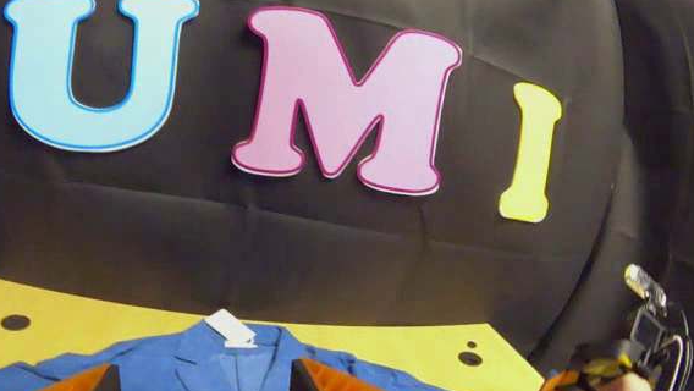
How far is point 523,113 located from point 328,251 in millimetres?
453

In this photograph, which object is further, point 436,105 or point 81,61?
point 436,105

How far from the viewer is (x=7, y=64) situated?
0.402m

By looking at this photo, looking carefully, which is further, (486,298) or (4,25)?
(486,298)

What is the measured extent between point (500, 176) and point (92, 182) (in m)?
0.699

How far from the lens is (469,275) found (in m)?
0.737

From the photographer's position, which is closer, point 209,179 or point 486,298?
point 209,179

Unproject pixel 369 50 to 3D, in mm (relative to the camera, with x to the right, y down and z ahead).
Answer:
(50, -249, 574)

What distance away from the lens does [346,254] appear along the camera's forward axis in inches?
26.21

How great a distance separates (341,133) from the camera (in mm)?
592

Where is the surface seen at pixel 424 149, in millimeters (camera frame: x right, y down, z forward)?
(131, -82, 631)

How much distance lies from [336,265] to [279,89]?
344mm

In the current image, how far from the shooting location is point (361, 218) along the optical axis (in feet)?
2.128

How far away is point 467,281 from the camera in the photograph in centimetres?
74.1

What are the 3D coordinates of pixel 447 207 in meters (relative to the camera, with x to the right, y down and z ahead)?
(0.179, 0.021, 0.670)

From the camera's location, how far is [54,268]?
0.530 meters

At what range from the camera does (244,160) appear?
1.856 ft

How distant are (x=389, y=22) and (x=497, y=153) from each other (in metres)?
0.307

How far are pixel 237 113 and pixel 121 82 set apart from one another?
0.600 feet

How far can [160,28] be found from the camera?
1.543ft

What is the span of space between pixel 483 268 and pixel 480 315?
142mm
